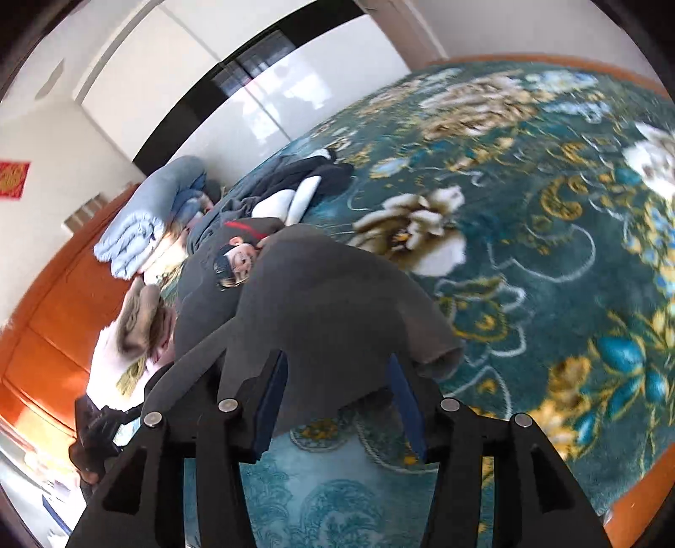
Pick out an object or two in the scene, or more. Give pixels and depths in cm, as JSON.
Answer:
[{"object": "glossy white wardrobe doors", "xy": [270, 97], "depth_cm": 132.9}, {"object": "teal floral plush bedspread", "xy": [549, 219], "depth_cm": 14.9}]

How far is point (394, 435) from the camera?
5.40 inches

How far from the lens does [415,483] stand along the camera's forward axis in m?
0.110

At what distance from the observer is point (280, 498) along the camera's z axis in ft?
0.472

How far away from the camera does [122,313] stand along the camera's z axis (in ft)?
1.193

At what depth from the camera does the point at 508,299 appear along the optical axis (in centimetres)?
14.4

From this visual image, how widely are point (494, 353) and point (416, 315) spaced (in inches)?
2.17

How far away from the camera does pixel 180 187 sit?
105.4 cm

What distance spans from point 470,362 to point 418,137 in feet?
1.317

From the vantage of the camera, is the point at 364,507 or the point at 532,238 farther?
the point at 532,238

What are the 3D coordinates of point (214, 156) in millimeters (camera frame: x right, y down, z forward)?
(-881, -969, 1537)

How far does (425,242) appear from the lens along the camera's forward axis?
0.735ft

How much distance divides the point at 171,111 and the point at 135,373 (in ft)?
6.082

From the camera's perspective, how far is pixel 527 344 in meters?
0.120

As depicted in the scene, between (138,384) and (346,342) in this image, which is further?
(138,384)

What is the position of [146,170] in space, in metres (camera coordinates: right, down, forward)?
(-1.512, -0.959, 1.490)

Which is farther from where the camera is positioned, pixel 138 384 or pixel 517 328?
pixel 138 384

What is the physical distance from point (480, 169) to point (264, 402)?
29.7 centimetres
